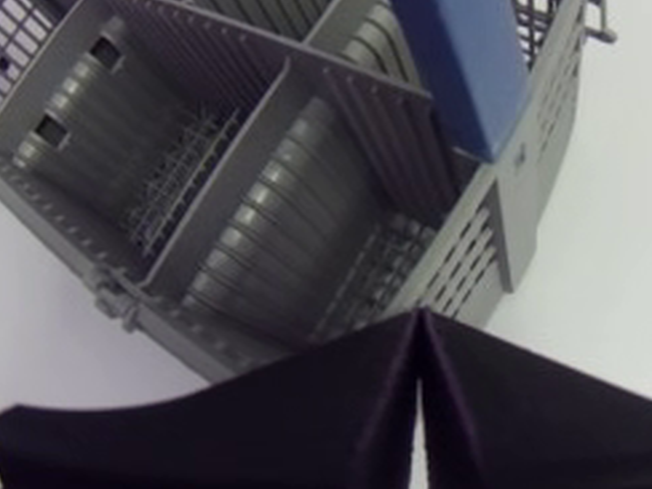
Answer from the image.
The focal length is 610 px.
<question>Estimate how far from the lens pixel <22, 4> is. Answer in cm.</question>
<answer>23.1cm</answer>
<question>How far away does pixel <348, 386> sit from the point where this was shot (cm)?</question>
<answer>6.7cm</answer>
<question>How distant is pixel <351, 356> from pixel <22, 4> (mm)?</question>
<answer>238mm</answer>
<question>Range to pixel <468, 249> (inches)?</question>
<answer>5.0in</answer>
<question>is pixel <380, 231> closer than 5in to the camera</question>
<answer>no</answer>
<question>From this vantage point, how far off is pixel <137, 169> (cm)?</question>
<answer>22.9cm</answer>
